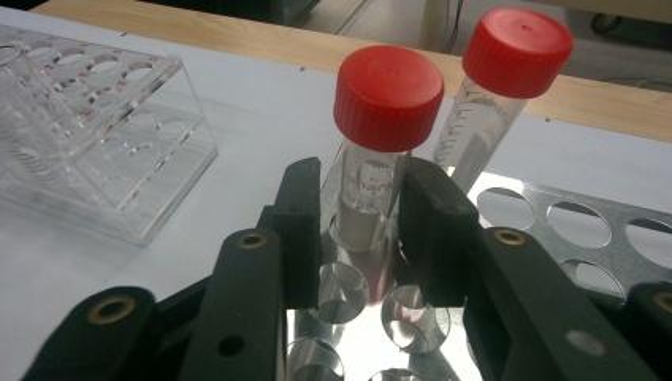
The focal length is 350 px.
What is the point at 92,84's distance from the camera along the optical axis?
0.568 feet

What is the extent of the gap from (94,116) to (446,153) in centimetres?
15.7

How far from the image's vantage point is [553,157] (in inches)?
9.17

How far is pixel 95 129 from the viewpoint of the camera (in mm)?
151

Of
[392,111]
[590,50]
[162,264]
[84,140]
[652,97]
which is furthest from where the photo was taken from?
[590,50]

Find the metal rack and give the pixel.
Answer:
(555,230)

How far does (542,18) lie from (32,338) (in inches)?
9.43

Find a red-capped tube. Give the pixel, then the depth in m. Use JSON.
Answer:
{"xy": [379, 150], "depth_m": 0.061}

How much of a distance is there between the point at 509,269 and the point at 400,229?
0.036 meters

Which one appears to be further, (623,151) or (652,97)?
(652,97)

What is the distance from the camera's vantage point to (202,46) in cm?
37.3

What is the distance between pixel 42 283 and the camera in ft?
0.600

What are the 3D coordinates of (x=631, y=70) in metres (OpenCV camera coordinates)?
(1.331, -0.537, 1.539)

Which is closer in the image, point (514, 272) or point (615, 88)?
point (514, 272)

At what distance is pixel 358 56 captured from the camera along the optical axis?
0.061 m

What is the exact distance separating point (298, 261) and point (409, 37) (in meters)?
1.885

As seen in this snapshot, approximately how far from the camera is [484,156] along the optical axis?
89mm

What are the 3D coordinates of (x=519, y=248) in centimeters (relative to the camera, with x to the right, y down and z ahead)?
(3.7, 1.2, 6.8)

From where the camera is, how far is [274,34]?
0.388 meters
